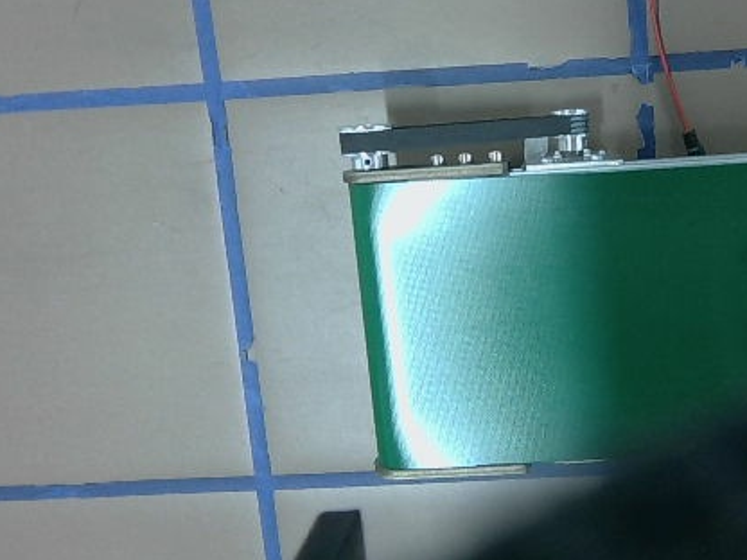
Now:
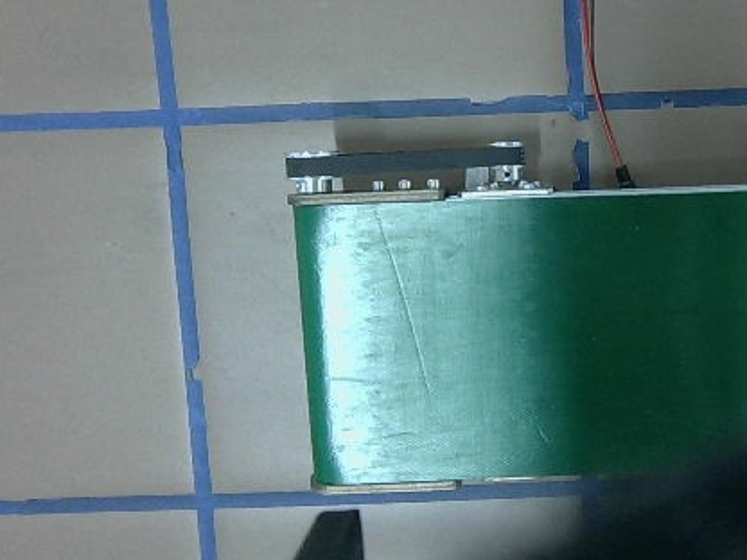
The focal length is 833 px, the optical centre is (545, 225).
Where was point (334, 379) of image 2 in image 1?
[395, 359]
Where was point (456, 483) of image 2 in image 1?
[526, 467]
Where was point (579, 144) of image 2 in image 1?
[643, 109]
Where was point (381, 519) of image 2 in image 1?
[443, 500]
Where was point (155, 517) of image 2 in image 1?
[214, 500]
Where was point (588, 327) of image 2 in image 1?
[660, 305]
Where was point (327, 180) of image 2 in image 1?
[383, 155]
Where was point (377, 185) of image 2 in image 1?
[436, 160]
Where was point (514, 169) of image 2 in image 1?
[577, 138]
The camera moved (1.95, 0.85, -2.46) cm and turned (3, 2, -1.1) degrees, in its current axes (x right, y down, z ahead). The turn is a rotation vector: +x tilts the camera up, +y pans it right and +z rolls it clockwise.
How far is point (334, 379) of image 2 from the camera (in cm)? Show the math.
Match in image 1: (395, 359)
Lens distortion: small
Without the rotation = (395, 359) rotated by (-3, -2, 1.1) degrees = (360, 402)
Shift in x = 360 − 334 = 26 px
Pixels from centre = 360 − 545 = -185 px
Depth = (focal length × move right − pixels from centre × move ahead) ÷ shift = (833 × 1.95 − (-185) × (-2.46)) ÷ 26 = (1624.35 − 455.1) ÷ 26 = 1169.25 ÷ 26 = 45.0 cm
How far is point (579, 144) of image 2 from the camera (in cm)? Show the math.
Match in image 1: (643, 109)
Lens distortion: small
Without the rotation = (643, 109) rotated by (-3, -2, 1.1) degrees = (615, 155)
Shift in x = 615 − 579 = 36 px
Pixels from centre = 615 − 545 = 70 px
Depth = (focal length × move right − pixels from centre × move ahead) ÷ shift = (833 × 1.95 − 70 × (-2.46)) ÷ 36 = (1624.35 − (-172.2)) ÷ 36 = 1796.55 ÷ 36 = 49.9 cm
